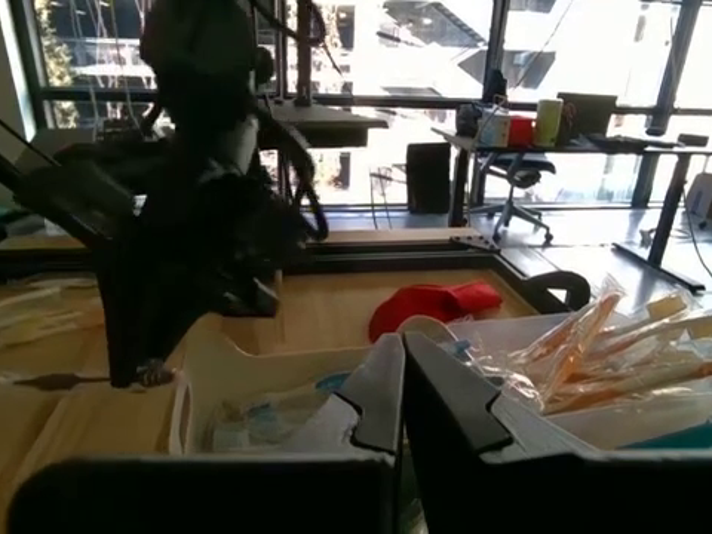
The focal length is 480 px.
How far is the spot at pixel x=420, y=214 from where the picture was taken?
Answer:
3503 millimetres
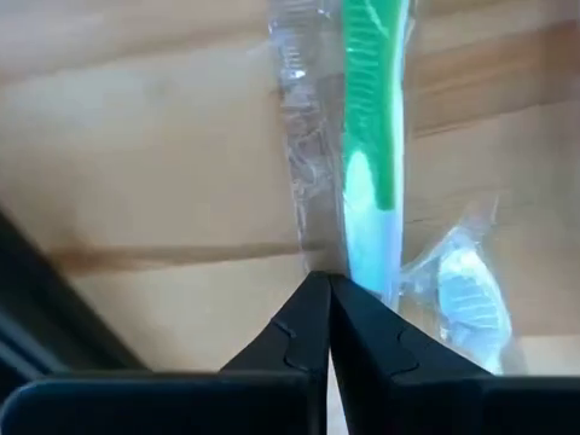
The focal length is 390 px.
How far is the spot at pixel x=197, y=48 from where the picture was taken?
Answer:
68 millimetres
